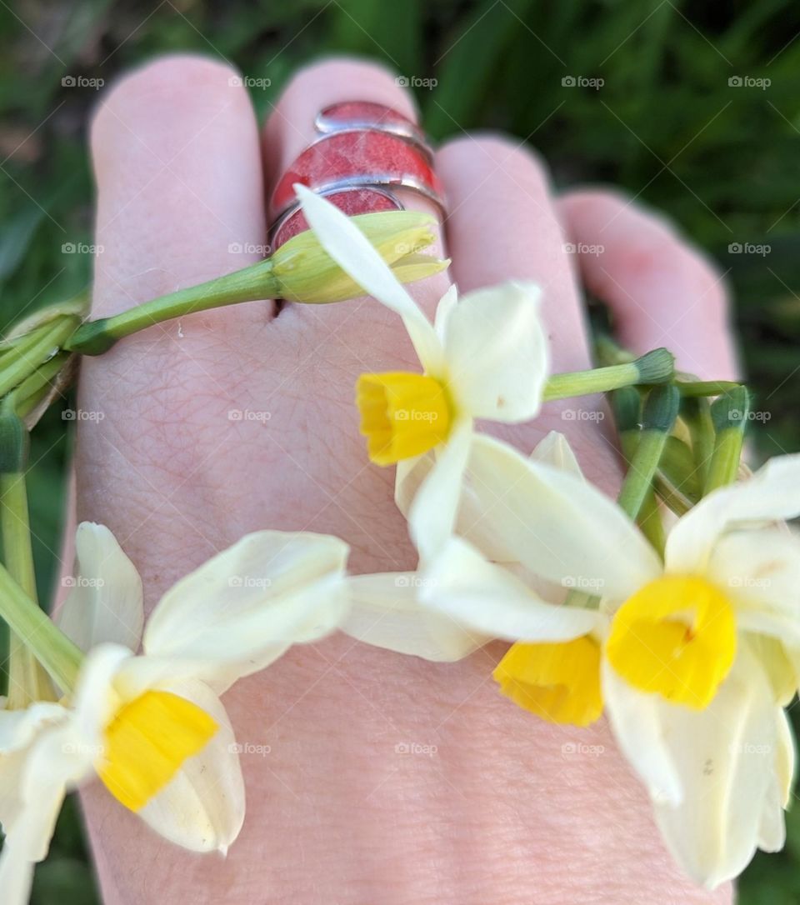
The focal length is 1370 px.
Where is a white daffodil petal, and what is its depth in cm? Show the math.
Position in the image: (720, 776)
Edges: (702, 882), (744, 645)
Span in the image = sqrt((744 - 702)^2 + (882 - 645)^2) = 241 px
Real span: about 2.3 cm
Distance = focal length * real span / span in the image = 1370 * 2.3 / 241 = 13.1 cm
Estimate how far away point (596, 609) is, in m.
0.133
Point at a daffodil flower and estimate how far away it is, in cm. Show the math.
Position in the image: (452, 375)
Edges: (303, 187), (447, 535)
Span in the image = sqrt((447 - 303)^2 + (535 - 187)^2) = 377 px
Real span: about 3.6 cm
Distance = focal length * real span / span in the image = 1370 * 3.6 / 377 = 13.1 cm
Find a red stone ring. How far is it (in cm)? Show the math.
Position in the image: (356, 166)
Edges: (269, 206), (424, 137)
Span in the image = sqrt((424 - 269)^2 + (206 - 137)^2) = 170 px
Real span: about 2.2 cm
Distance = focal length * real span / span in the image = 1370 * 2.2 / 170 = 17.7 cm
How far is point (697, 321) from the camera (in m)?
0.214
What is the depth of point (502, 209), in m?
0.197
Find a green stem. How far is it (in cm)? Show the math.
Position in the image: (176, 307)
Edges: (63, 345), (272, 274)
Span in the image = sqrt((272 - 63)^2 + (345 - 274)^2) = 221 px
Real span: about 2.5 cm
Distance = focal length * real span / span in the image = 1370 * 2.5 / 221 = 15.5 cm
